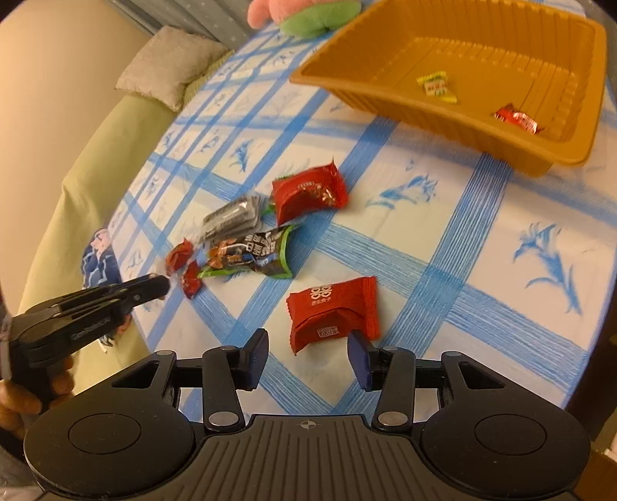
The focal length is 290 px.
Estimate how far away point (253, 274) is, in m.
0.258
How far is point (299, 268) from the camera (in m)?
0.234
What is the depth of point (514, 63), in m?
0.181
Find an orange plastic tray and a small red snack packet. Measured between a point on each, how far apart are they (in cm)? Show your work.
Orange plastic tray: at (504, 61), depth ≈ 18.8 cm
Small red snack packet: at (326, 312), depth ≈ 17.4 cm
Difference in the image plane ≈ 30.8 cm
Depth difference = 18.8 - 17.4 = 1.4 cm
Straight-line distance = sqrt(difference in the image plane^2 + depth difference^2) = sqrt(30.8^2 + 1.4^2) = 30.8 cm
